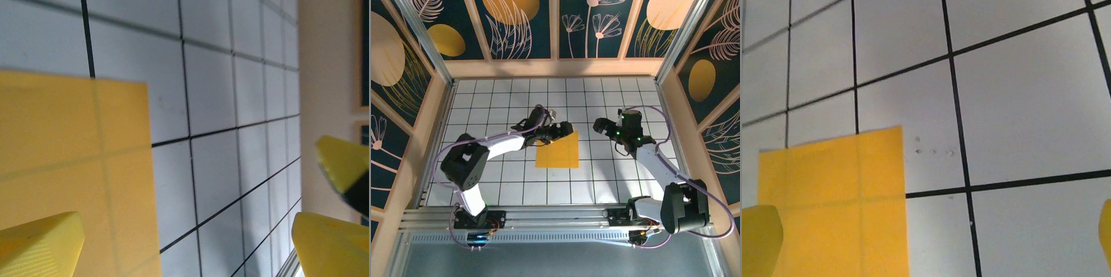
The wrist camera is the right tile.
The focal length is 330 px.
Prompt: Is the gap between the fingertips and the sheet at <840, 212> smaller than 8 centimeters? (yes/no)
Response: No.

